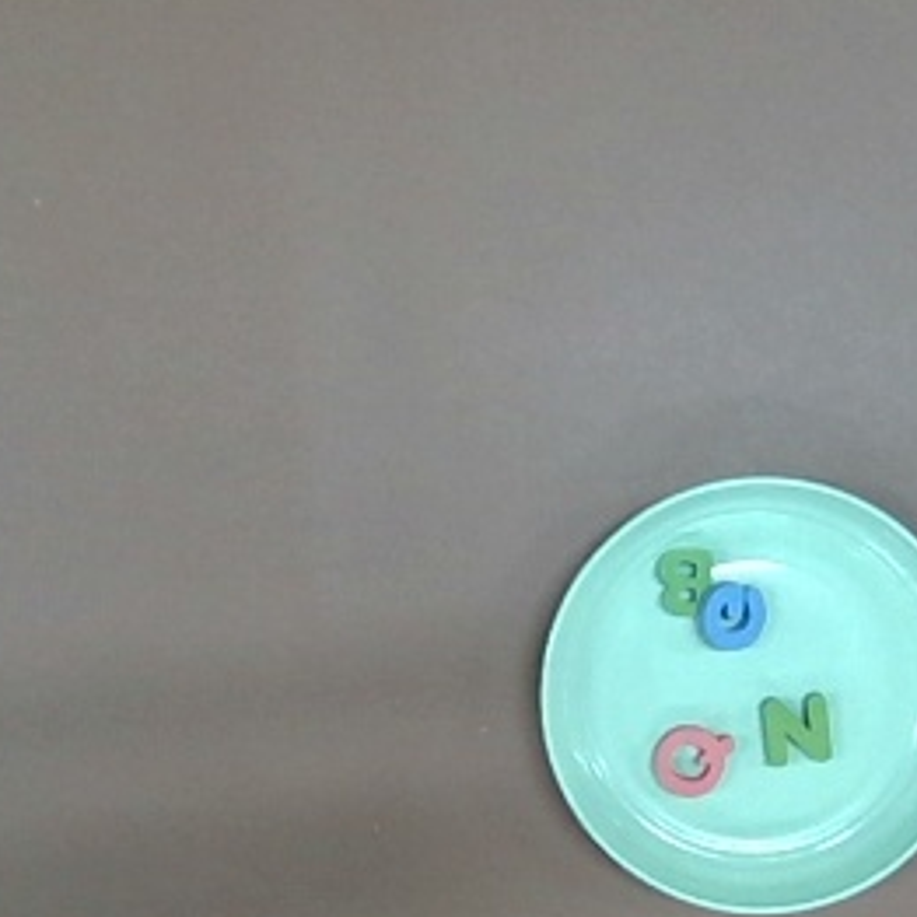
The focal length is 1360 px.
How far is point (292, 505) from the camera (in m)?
0.638
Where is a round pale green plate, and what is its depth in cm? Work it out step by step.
Pixel: (824, 799)
Endpoints: (761, 481), (761, 911)
Size in the image = 911 - 481 = 430 px
Physical size ~ 19.8 cm
Distance from the camera = focal length * physical size / size in the image = 1360 * 19.8 / 430 = 62.6 cm
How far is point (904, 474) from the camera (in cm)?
62.8
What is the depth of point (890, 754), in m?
0.629
